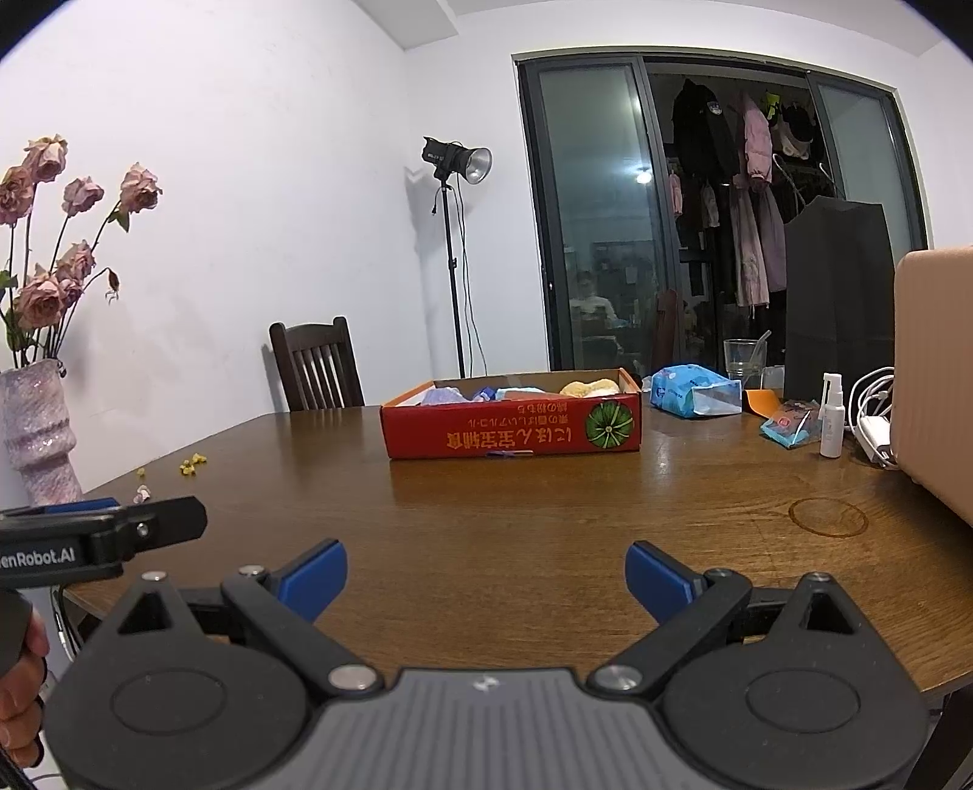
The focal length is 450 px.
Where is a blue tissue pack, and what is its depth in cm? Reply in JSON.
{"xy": [684, 391], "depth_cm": 64.4}
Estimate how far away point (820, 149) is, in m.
2.00
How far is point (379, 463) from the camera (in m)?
0.58
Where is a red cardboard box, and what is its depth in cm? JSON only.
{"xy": [565, 423], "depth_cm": 52.2}
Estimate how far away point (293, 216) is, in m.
1.16
